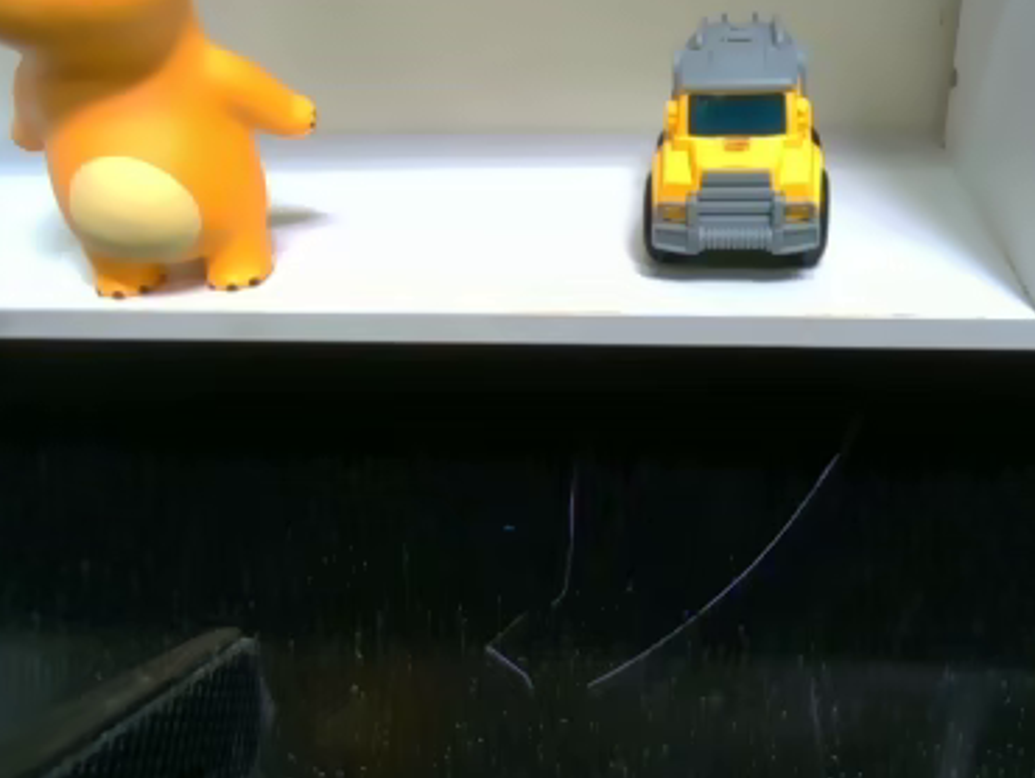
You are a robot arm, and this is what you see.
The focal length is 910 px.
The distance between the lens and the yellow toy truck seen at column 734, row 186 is 11.6 in.
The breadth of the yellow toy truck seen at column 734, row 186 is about 2.1 in.
